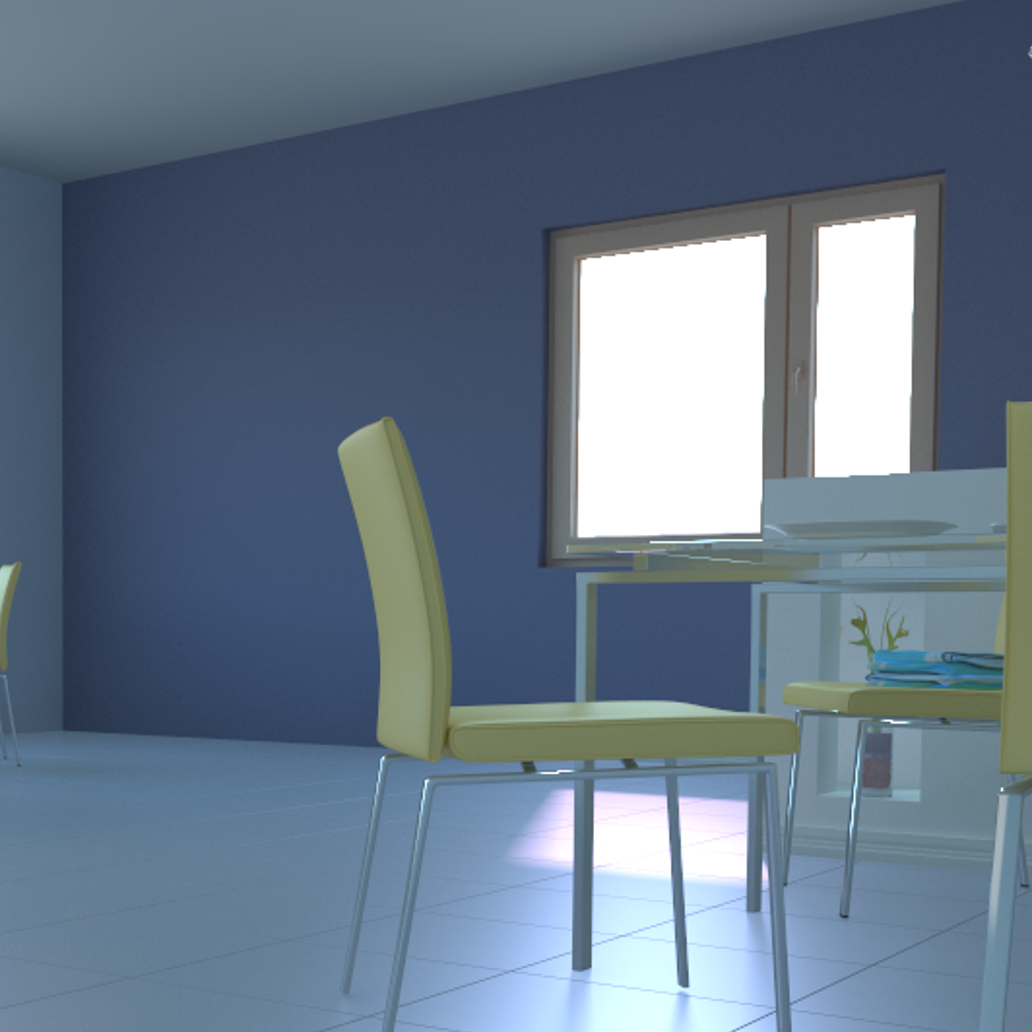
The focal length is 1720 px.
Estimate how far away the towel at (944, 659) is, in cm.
300.8
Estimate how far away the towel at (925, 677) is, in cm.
300.9
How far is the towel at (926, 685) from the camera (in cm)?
301.5
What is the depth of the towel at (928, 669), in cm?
301.1
